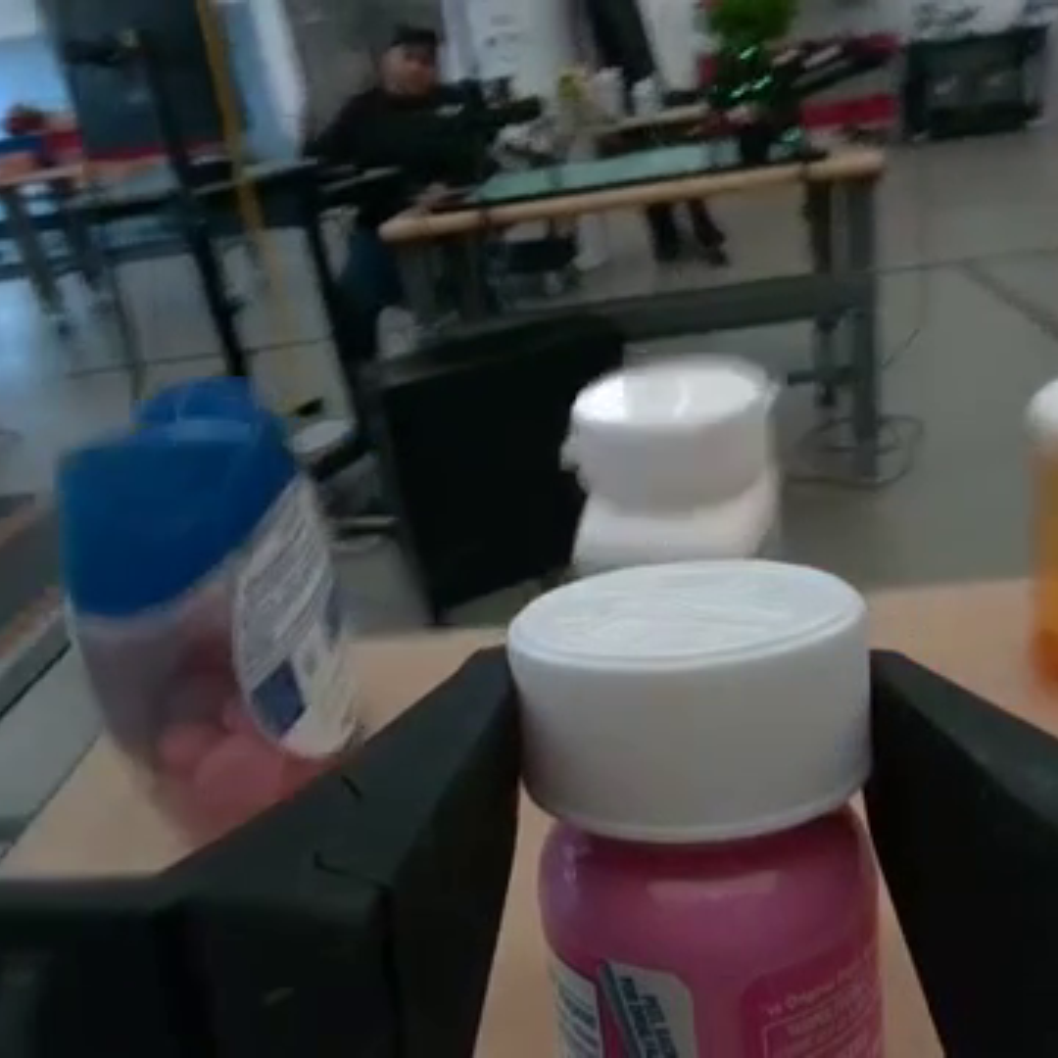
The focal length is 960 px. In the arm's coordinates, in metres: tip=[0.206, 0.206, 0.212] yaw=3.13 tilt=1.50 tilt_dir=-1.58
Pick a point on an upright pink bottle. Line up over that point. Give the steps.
Upright pink bottle: pixel (695, 856)
Spot straight below the gripper: (693, 703)
Gap right in the picture ~ -0.002 m
Gap up in the picture ~ -0.025 m
Picture right, in the arm's axes = (cos(yaw), sin(yaw)) = (cos(3.13), sin(3.13)) = (-1.000, 0.012)
Picture up, in the arm's axes = (-sin(yaw), cos(yaw)) = (-0.012, -1.000)
Move = gap right * picture right + gap up * picture up = -0.002 * (-1.000, 0.012) + (-0.025) * (-0.012, -1.000) = (0.002, 0.025) m
Goal = tip + move = (0.206, 0.206) + (0.002, 0.025) = (0.208, 0.231) m
Distance to move = sqrt(0.002**2 + 0.025**2) = 0.025 m
Lined up to begin with (within 0.02 m)? 0.025 >= 0.02, so no
